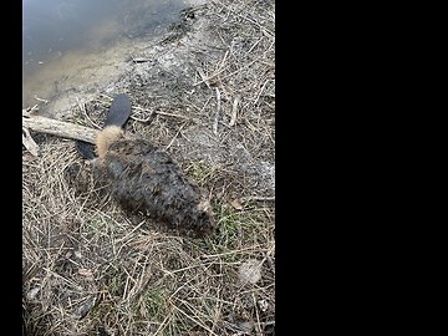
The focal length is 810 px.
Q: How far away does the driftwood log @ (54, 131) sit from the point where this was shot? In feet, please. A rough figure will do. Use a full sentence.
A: Seen from the camera, the driftwood log @ (54, 131) lies at a depth of 13ft.
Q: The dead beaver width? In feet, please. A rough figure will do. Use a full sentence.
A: The physical width of the dead beaver comes out to 1ft.
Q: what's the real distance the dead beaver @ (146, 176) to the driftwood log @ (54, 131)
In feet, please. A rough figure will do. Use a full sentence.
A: The straight-line distance between the dead beaver @ (146, 176) and the driftwood log @ (54, 131) is 2ft.
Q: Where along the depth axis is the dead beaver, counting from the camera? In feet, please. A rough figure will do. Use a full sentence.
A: From the look of it, the dead beaver is 12ft from the camera.
